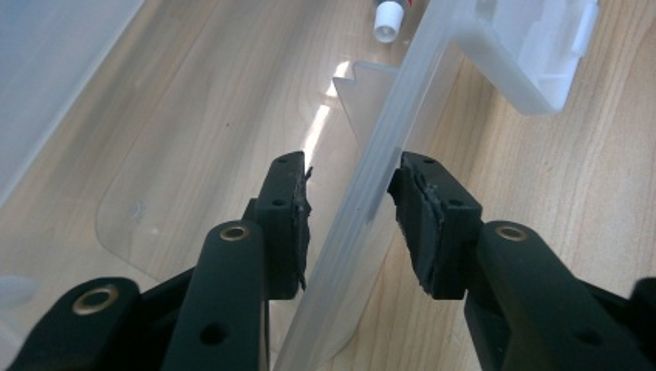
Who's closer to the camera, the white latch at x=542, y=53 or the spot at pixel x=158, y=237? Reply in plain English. In the depth comparison of the white latch at x=542, y=53 and the spot at pixel x=158, y=237, the closer one is the white latch at x=542, y=53.
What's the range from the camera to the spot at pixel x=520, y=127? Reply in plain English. The range from the camera to the spot at pixel x=520, y=127 is 16.1 cm.
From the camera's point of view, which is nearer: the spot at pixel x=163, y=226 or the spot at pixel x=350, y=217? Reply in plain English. Between the spot at pixel x=350, y=217 and the spot at pixel x=163, y=226, the nearer to the camera turns out to be the spot at pixel x=350, y=217.
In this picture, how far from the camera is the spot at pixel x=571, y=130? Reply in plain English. From the look of it, the spot at pixel x=571, y=130 is 15.5 cm from the camera.
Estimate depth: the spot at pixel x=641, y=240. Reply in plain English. The spot at pixel x=641, y=240 is at a depth of 13.6 cm.
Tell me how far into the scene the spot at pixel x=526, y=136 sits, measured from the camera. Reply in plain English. The distance from the camera to the spot at pixel x=526, y=136 is 15.9 cm.
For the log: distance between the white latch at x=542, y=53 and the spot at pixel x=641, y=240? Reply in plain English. The distance of the white latch at x=542, y=53 from the spot at pixel x=641, y=240 is about 9.2 cm.
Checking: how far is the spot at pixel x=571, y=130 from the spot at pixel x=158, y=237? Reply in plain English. The distance from the spot at pixel x=571, y=130 to the spot at pixel x=158, y=237 is 22.1 cm.
